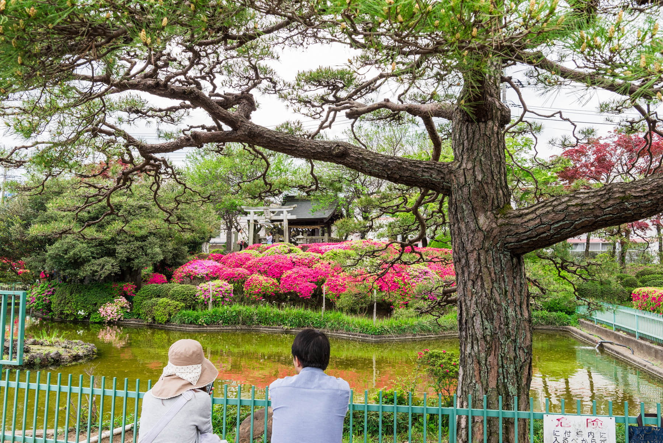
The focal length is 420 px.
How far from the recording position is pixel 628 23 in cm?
168

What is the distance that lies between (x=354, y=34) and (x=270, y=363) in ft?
23.0

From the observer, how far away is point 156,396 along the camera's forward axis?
71.0 inches

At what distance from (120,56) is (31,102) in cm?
123

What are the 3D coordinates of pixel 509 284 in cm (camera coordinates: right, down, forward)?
(118, 42, 278)

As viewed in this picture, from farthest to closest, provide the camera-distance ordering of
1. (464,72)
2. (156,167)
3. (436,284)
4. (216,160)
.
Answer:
1. (216,160)
2. (436,284)
3. (156,167)
4. (464,72)

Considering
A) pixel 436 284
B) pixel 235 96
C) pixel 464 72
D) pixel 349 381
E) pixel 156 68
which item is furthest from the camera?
pixel 436 284

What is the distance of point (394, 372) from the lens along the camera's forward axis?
24.0ft

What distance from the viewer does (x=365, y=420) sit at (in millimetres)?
2623

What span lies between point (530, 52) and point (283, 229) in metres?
19.1

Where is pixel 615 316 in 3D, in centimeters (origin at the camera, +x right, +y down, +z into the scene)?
(641, 213, 942)

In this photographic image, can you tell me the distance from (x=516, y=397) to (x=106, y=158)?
4691 mm

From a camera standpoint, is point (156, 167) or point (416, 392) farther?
point (416, 392)

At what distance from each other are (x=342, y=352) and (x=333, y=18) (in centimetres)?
754

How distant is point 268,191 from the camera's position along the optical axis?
528 cm

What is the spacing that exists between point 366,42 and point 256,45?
218 cm

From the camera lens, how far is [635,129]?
3.46 m

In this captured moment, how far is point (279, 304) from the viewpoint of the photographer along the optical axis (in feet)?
41.0

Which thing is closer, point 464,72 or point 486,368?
point 464,72

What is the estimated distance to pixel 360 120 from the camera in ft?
17.6

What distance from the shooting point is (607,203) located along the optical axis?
2.31m

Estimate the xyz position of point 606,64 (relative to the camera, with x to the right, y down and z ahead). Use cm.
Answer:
(114, -65, 174)

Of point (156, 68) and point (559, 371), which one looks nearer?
point (156, 68)
